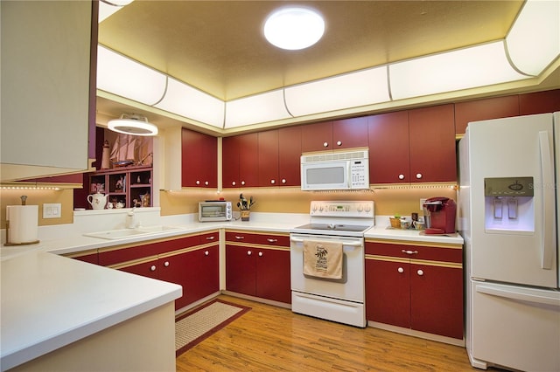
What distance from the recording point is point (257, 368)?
6.29 ft

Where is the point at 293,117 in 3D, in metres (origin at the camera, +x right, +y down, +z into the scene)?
(0.16, -0.80, 3.11)

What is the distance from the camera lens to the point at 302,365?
1946mm

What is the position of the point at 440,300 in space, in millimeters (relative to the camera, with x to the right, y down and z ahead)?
(1323, 948, 2191)

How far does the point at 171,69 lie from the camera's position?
2.46 m

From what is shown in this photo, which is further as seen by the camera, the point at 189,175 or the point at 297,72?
the point at 189,175

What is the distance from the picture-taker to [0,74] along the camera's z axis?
1.58 ft

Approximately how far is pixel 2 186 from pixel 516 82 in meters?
4.06

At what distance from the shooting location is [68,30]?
0.58 meters

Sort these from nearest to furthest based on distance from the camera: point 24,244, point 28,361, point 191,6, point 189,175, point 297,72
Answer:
point 28,361 → point 191,6 → point 24,244 → point 297,72 → point 189,175

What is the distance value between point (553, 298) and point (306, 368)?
5.43 feet

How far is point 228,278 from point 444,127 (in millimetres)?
2833

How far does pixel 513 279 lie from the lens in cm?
179

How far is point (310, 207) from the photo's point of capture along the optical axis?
11.0ft

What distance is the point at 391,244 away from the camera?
2373 millimetres

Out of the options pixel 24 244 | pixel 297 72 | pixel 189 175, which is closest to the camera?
pixel 24 244

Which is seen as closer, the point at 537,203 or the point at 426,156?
the point at 537,203

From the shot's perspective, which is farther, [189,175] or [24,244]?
[189,175]

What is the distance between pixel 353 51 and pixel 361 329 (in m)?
2.44

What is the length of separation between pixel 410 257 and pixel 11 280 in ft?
8.29

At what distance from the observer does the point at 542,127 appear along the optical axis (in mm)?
1712

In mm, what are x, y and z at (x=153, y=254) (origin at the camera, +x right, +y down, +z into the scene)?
(-1169, 635, 2459)

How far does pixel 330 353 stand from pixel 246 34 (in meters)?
2.50
